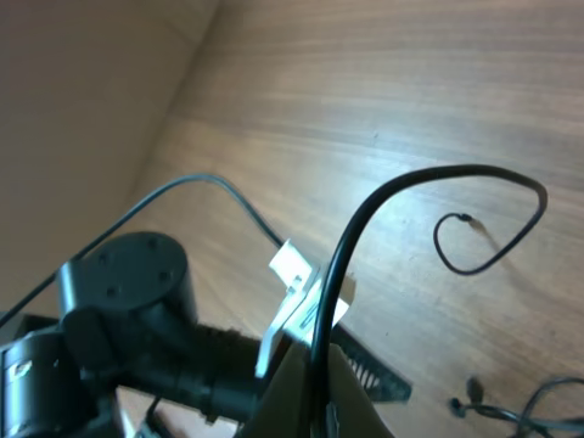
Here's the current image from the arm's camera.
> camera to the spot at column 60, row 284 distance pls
Looks like 21.8 centimeters.
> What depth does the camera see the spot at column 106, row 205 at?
That's 87.6 centimeters.
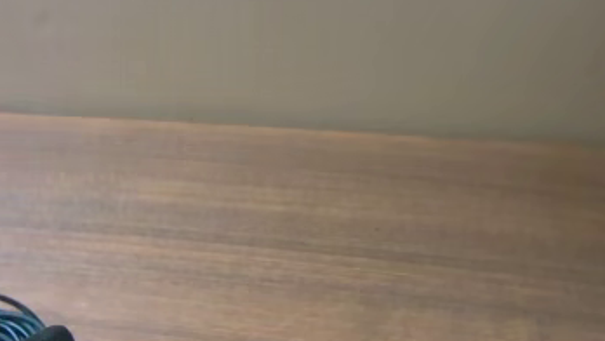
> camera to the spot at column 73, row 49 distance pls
Looks like 67.9 centimeters.
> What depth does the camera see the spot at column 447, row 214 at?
That's 47.6 centimeters.
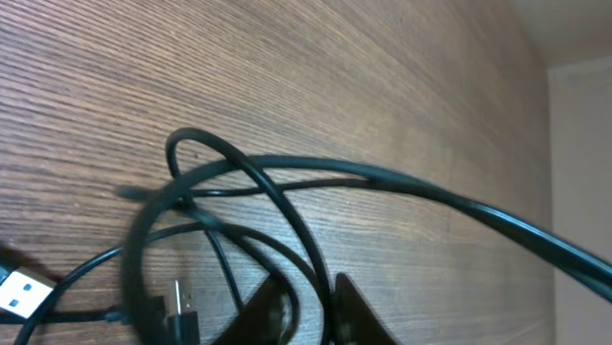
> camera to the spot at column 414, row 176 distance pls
Looks like 29.1 centimeters.
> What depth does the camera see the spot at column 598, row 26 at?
That's 56.1 centimeters.
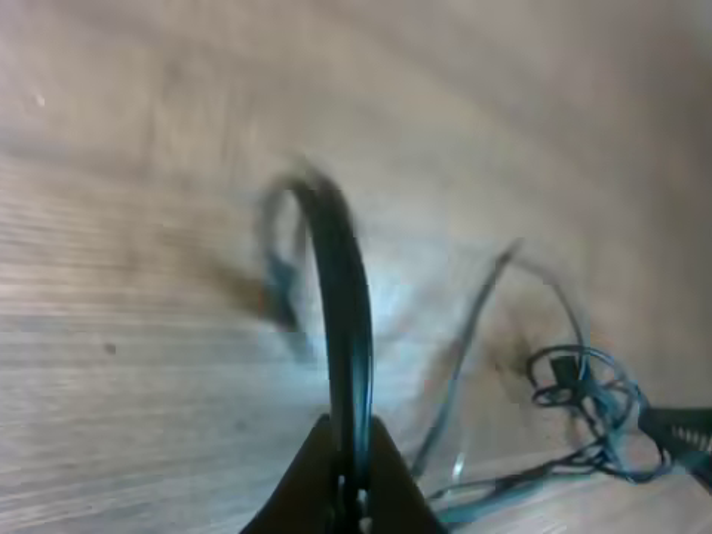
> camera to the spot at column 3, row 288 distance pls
Looks like 14.5 centimeters.
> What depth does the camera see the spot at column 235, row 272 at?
That's 19.4 centimeters.
